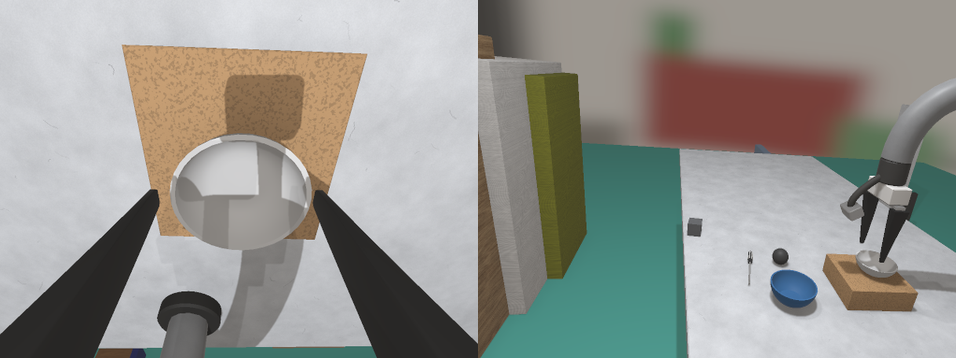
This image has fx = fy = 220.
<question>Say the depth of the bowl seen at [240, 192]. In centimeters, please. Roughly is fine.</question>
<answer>Maybe 16 cm.</answer>
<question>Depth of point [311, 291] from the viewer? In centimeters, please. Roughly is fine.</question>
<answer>Roughly 31 cm.</answer>
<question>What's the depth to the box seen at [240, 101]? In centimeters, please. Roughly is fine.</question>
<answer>I'd say 13 cm.</answer>
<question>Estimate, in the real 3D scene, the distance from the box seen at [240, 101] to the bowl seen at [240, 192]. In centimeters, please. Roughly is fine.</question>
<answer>6 cm</answer>
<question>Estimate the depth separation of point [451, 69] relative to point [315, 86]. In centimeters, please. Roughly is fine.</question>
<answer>My estimate is 4 cm.</answer>
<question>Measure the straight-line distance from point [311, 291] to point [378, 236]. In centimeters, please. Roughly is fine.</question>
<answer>About 12 cm apart.</answer>
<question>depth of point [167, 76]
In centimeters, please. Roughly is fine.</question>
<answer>It's 12 cm away.</answer>
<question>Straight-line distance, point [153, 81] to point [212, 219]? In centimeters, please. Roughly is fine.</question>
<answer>Roughly 10 cm.</answer>
